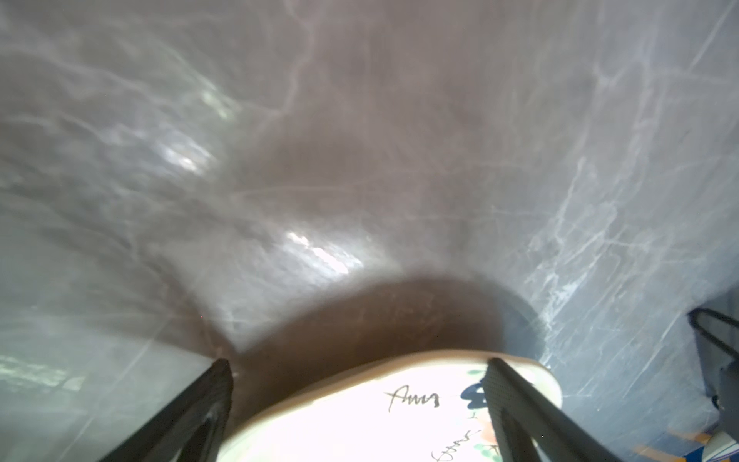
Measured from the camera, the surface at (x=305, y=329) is 0.10 metres away.
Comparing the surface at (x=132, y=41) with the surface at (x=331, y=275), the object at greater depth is the surface at (x=331, y=275).
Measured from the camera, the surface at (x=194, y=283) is 0.08 metres away.
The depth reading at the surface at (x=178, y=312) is 0.08 metres.
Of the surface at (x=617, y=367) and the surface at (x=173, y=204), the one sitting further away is the surface at (x=617, y=367).
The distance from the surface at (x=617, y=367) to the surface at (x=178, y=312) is 0.28 metres.
